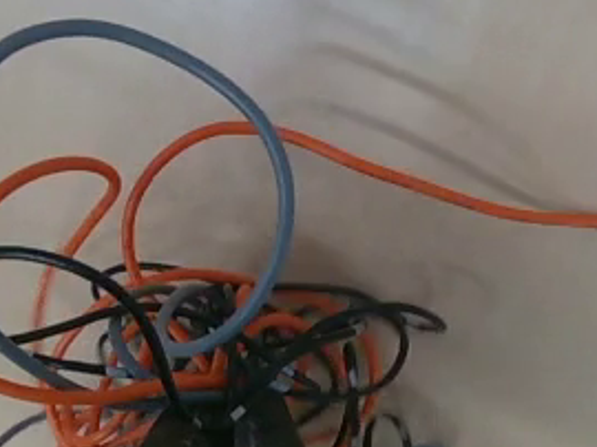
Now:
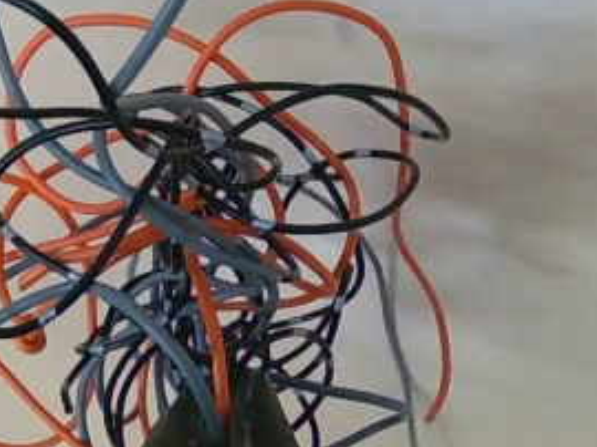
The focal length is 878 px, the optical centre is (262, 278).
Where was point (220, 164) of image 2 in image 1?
moved
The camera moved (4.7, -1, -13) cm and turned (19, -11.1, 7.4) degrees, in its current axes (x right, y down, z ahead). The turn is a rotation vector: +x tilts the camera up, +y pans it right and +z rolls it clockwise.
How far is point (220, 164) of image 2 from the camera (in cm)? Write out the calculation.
Same point in image 1: it moved, so can't triangulate
Depth by eye ≈ 14.5 cm
